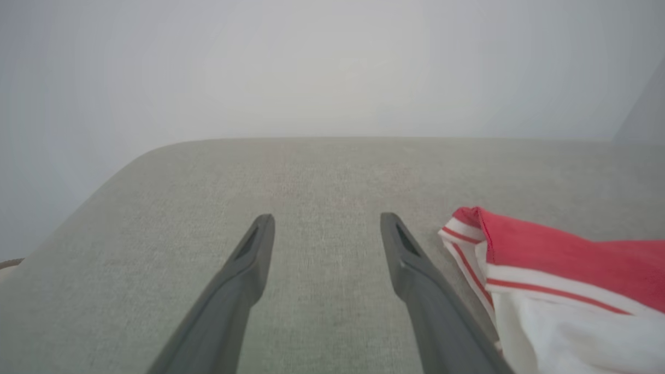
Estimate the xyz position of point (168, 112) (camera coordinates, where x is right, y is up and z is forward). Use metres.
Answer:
(-0.335, 0.152, 0.527)

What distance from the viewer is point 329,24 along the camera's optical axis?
453 millimetres

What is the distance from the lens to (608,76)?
1.729 feet

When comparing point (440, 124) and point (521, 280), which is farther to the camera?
point (440, 124)

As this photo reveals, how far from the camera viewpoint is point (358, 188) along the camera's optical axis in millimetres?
292

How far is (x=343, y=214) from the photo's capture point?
259mm

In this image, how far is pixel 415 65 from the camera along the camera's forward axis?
0.504 meters

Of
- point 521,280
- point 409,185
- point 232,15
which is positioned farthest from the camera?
point 232,15

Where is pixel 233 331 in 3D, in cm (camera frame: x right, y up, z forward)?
(-2.4, -3.5, 6.5)

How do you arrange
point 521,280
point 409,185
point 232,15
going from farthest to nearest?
point 232,15
point 409,185
point 521,280

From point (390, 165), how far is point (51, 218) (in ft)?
2.735

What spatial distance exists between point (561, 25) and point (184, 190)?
2.295 feet

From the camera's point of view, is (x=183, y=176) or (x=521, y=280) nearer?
(x=521, y=280)

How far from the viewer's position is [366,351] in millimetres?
167

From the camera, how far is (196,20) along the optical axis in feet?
1.432

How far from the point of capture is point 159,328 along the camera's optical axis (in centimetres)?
18.0

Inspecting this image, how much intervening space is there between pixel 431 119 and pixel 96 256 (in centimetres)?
58.7

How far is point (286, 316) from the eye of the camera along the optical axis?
0.184 meters

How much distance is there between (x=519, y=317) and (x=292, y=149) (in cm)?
30.8

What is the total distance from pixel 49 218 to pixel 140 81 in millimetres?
462

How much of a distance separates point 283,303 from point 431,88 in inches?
19.77

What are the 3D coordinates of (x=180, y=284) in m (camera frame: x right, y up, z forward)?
(-0.119, -0.076, 0.206)
